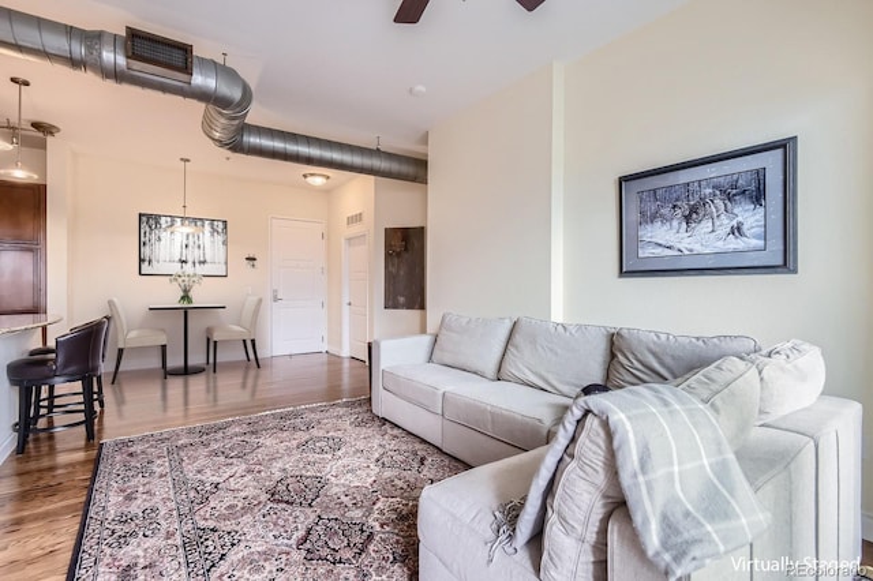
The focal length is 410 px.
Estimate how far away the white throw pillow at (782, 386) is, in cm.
139.7
